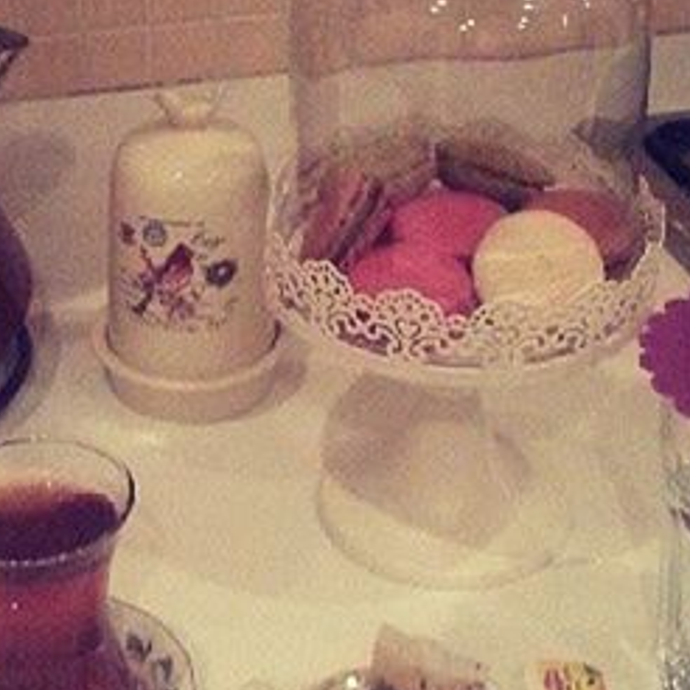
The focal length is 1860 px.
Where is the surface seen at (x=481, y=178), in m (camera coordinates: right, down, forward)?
(0.06, -0.08, 0.84)

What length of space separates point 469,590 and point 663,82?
0.48 meters

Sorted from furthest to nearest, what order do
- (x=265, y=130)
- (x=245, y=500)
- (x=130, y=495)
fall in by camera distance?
(x=265, y=130) > (x=245, y=500) > (x=130, y=495)

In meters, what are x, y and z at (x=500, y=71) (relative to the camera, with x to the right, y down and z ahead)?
(0.09, -0.16, 1.09)

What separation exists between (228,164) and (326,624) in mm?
223

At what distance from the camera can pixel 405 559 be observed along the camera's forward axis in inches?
32.1

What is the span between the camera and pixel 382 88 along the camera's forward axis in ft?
3.53

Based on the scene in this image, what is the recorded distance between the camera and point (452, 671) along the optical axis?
72 cm

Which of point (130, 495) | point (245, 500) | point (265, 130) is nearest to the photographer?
point (130, 495)

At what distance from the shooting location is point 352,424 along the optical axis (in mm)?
907

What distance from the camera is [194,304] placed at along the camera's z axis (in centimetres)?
89

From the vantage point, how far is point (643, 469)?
35.0 inches

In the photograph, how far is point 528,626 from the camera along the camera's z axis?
789 mm

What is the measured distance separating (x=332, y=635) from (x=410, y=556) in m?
0.06

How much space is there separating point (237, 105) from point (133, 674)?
46cm

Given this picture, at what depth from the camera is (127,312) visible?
35.5 inches

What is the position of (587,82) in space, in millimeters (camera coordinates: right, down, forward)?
(141, -153, 1091)

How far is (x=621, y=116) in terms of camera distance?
105cm

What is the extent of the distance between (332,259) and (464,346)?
0.26 ft

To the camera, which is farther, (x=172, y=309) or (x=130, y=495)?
(x=172, y=309)

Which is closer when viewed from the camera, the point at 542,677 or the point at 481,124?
the point at 542,677

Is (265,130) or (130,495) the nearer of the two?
(130,495)

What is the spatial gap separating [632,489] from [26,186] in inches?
15.8
